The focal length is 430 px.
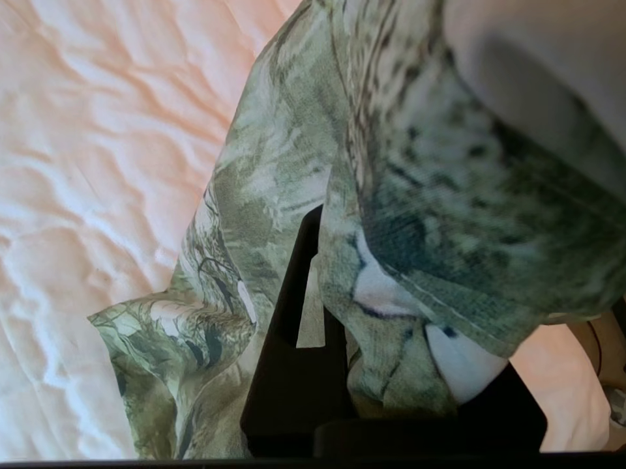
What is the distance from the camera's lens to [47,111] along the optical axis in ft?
1.398

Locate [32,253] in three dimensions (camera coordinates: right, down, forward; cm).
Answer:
(-25.9, 1.8, 39.1)

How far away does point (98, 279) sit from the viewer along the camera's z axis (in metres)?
0.402

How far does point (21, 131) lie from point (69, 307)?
18.0cm

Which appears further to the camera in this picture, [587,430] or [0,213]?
[587,430]

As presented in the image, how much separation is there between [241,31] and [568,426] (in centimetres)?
62.7

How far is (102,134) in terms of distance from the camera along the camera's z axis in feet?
1.431

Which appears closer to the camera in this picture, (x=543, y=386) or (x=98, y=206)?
(x=98, y=206)

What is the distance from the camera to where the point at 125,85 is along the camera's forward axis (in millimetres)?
457

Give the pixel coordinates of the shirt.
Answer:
(423, 195)

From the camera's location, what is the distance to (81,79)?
1.457ft

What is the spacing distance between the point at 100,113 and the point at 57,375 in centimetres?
25.9

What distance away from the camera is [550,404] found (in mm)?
495

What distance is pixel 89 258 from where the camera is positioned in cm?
40.5

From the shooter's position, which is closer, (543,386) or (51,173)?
(51,173)

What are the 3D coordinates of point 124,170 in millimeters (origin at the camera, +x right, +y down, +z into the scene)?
(-193, -65, 434)

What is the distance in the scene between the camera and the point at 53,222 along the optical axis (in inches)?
15.88
